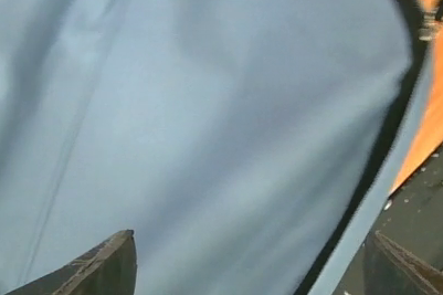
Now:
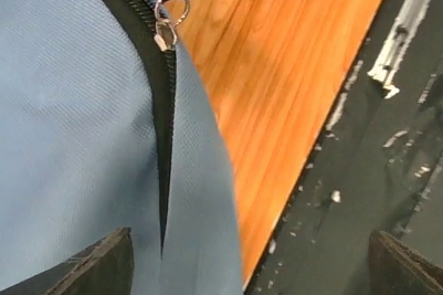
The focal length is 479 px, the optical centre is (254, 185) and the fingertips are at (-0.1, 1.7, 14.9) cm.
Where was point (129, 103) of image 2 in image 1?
[393, 64]
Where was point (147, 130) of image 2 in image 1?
[396, 87]
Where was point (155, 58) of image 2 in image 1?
[418, 43]
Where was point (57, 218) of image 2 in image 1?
[316, 129]
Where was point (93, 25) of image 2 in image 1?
[378, 9]
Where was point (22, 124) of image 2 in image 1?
[296, 53]
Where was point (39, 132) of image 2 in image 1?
[314, 60]
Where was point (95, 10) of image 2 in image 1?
[382, 0]
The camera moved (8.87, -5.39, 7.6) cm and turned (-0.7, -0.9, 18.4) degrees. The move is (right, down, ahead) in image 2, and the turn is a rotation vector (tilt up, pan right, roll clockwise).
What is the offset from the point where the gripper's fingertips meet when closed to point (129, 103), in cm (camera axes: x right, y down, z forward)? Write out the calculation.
Match in image 1: (393, 64)
Lens distortion: small
Corrected for the turn = (393, 64) rotated by (0.7, 0.9, -18.4) degrees = (355, 18)
Parallax in x = 355 - 129 = 226 px
Pixels from centre = 355 - 254 = 101 px
Depth = (focal length · move right - pixels from centre · move ahead) / parallax = (479 · 8.87 - 101 · 7.6) / 226 = (4248.73 - 767.6) / 226 = 3481.13 / 226 = 15.4 cm
Right of the camera = (x - centre x) · depth / focal length = (129 - 254) · 15.4 / 479 = -4.0 cm
Down from the camera = (y - centre y) · depth / focal length = (103 - 185) · 15.4 / 479 = -2.6 cm
From the fingertips = (right, down, depth) - fingertips = (-4.0, -2.6, 15.4) - (-0.1, 1.7, 14.9) = (-3.9, -4.3, 0.5) cm
Between the fingers? no
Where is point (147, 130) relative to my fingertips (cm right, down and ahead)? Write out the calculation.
Match in image 1: (396, 87)
Lens distortion: small
Corrected for the turn = (396, 87) rotated by (0.7, 0.9, -18.4) degrees = (365, 39)
Parallax in x = 365 - 147 = 218 px
Pixels from centre = 365 - 254 = 111 px
Depth = (focal length · move right - pixels from centre · move ahead) / parallax = (479 · 8.87 - 111 · 7.6) / 218 = (4248.73 - 843.6) / 218 = 3405.13 / 218 = 15.6 cm
Right of the camera = (x - centre x) · depth / focal length = (147 - 254) · 15.6 / 479 = -3.5 cm
Down from the camera = (y - centre y) · depth / focal length = (130 - 185) · 15.6 / 479 = -1.8 cm
From the fingertips = (right, down, depth) - fingertips = (-3.5, -1.8, 15.6) - (-0.1, 1.7, 14.9) = (-3.4, -3.5, 0.7) cm
Between the fingers? no
